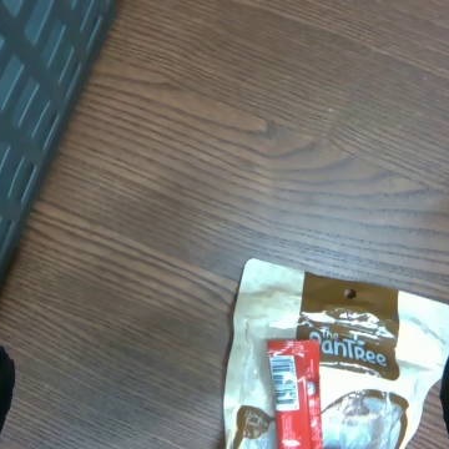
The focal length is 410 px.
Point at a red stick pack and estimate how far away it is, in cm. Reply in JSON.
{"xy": [292, 353], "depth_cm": 26.0}
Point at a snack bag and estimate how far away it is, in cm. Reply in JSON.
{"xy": [378, 328], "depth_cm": 27.7}
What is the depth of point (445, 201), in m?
0.31
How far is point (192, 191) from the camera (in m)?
0.30
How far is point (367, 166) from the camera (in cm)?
30.9
